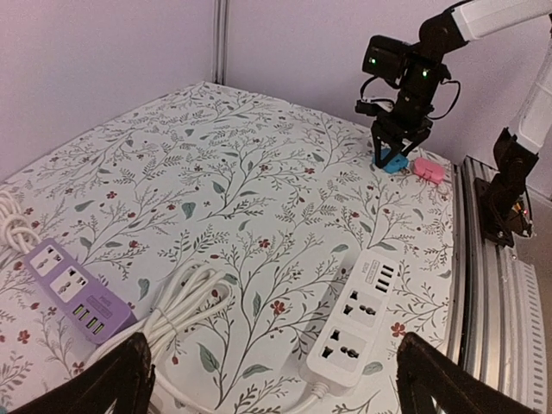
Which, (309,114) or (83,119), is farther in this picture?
(309,114)

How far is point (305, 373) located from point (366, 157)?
1.394ft

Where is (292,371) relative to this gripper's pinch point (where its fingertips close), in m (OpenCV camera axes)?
(0.017, 0.099, 0.143)

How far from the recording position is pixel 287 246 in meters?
0.353

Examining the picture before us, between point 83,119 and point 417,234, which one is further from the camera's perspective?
point 83,119

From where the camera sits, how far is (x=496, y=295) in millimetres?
309

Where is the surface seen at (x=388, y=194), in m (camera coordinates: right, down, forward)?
(0.188, -0.013, 0.456)

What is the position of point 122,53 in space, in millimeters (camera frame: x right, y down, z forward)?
(-327, -323, 523)

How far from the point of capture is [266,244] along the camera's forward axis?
1.153 feet

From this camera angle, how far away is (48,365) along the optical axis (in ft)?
0.639

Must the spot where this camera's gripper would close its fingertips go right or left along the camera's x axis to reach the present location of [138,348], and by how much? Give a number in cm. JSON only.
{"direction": "left", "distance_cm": 4.6}

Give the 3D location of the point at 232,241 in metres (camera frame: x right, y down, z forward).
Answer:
(-0.049, 0.047, 0.349)

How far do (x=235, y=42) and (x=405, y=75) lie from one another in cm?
55.6

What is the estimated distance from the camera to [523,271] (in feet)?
1.125

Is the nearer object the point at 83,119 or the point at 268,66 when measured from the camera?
the point at 83,119

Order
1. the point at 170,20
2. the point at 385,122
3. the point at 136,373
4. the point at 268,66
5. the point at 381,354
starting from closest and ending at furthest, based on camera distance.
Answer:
the point at 136,373
the point at 381,354
the point at 385,122
the point at 170,20
the point at 268,66

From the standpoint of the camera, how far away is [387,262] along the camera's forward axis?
0.306 meters

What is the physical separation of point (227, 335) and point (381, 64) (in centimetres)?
42.5

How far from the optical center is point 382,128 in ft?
1.507

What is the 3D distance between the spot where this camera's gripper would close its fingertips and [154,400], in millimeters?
186

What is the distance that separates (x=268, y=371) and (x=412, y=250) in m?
0.249

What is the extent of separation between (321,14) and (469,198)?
53.9 centimetres

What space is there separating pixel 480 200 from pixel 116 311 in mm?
594

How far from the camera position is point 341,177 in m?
0.479

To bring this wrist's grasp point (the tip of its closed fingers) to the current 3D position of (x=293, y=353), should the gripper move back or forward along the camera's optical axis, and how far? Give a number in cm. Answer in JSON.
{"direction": "forward", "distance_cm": 15.7}

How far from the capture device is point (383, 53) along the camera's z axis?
38.9cm

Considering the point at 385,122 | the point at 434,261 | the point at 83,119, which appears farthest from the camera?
the point at 83,119
